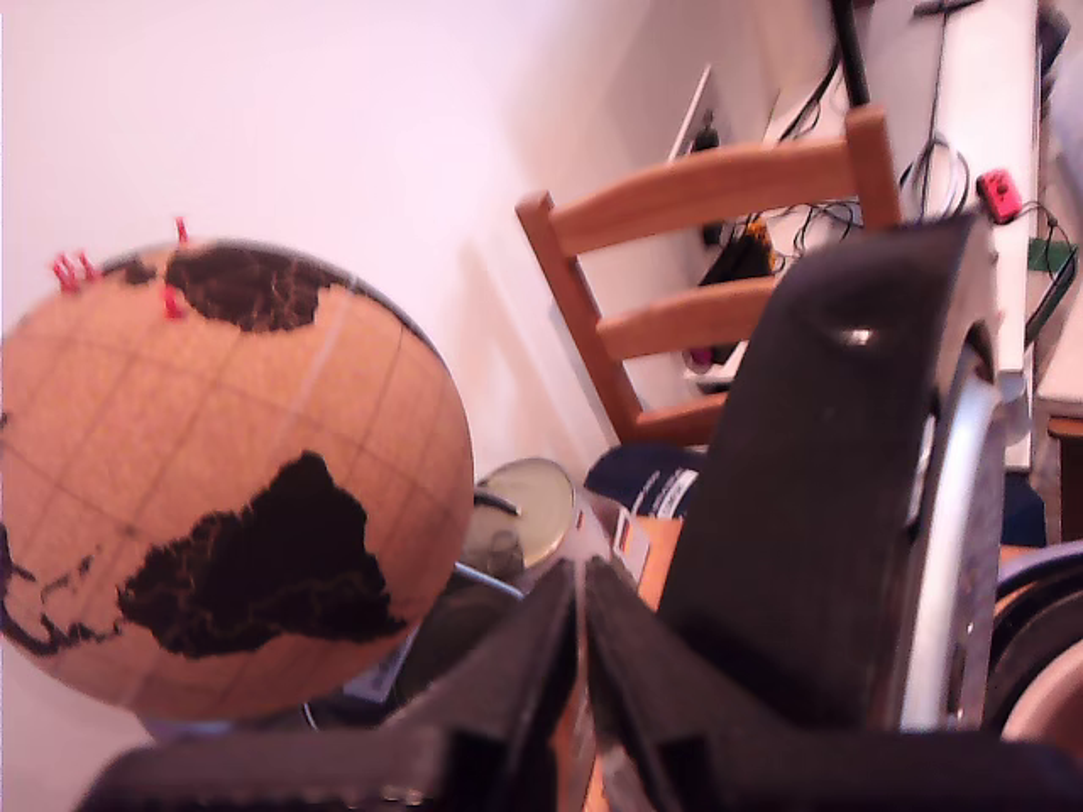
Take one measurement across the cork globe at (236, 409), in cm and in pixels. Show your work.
Physical size ≈ 21.2 cm
Opposite edges: (236, 242), (236, 716)
Apparent size = 716 − 242 = 474 px
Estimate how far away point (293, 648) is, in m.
0.33
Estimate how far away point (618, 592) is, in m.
0.12
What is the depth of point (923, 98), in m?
1.64
